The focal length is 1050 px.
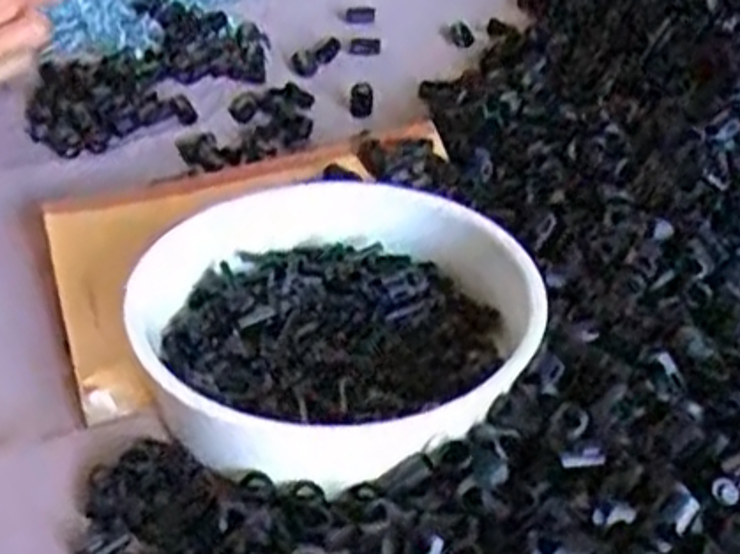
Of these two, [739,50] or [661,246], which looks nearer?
[661,246]

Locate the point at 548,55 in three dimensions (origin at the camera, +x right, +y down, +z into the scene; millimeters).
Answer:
(108, -134, 638)

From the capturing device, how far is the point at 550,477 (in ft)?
1.18

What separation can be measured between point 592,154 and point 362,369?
0.19 m

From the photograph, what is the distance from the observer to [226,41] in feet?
2.21

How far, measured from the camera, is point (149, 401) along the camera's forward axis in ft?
1.39

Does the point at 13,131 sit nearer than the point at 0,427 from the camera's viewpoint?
No

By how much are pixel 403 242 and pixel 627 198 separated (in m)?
0.11

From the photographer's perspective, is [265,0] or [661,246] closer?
[661,246]

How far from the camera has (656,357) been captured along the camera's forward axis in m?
0.41

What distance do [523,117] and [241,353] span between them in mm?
234

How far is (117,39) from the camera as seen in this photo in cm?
66.4

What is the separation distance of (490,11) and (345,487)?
448 mm

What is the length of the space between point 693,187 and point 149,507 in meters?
0.29

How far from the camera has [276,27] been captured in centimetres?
68.9

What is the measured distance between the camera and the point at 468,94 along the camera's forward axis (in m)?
0.62

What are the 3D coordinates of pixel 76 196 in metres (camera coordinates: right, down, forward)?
(-0.149, -0.041, 0.530)

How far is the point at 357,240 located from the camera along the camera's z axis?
48.8 cm

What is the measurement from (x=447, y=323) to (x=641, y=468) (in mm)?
117

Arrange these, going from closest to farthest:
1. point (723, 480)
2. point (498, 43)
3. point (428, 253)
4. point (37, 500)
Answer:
point (723, 480) < point (37, 500) < point (428, 253) < point (498, 43)

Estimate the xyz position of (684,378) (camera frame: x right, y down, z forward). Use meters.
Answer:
(0.119, 0.038, 0.400)

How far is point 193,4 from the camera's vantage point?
0.70 metres

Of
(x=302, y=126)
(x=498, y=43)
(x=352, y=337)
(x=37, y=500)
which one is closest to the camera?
(x=37, y=500)
